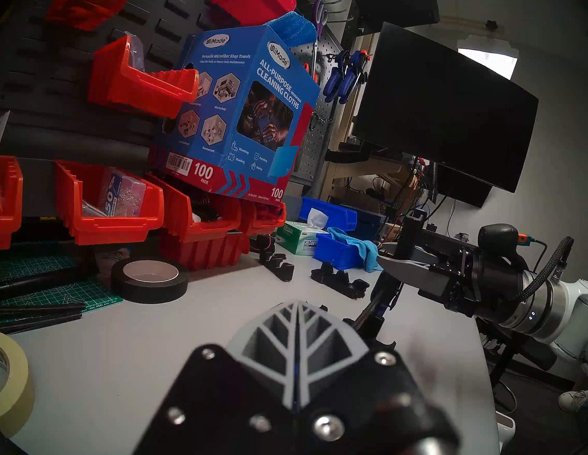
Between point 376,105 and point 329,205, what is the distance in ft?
1.092

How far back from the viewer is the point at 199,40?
36.6 cm

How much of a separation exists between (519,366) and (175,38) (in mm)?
3218

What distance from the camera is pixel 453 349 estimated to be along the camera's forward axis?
0.397 metres

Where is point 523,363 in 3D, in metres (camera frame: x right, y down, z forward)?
(2.168, 1.272, 1.868)

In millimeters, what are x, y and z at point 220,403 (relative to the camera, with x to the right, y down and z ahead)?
(-19, 44, 57)

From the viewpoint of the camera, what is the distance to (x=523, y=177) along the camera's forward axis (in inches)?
77.15

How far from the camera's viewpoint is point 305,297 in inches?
18.23

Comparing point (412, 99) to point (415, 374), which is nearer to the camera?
point (415, 374)

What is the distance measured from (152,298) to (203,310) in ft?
0.231

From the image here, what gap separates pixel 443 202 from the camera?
7.437 feet

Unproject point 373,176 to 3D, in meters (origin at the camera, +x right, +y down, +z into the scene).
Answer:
(0.624, -0.401, 1.944)

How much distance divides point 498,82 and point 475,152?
25.5cm

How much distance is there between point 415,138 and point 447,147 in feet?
0.360

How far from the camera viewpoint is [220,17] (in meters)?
0.455

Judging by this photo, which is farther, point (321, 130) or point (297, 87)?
point (321, 130)

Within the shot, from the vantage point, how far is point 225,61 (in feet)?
1.090

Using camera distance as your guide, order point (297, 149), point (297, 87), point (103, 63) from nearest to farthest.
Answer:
point (103, 63)
point (297, 87)
point (297, 149)

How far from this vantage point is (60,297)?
0.264m

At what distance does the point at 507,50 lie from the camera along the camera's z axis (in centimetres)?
87.7

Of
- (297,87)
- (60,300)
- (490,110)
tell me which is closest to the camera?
(60,300)

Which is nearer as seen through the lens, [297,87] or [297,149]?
[297,87]

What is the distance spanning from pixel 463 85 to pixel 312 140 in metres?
0.515
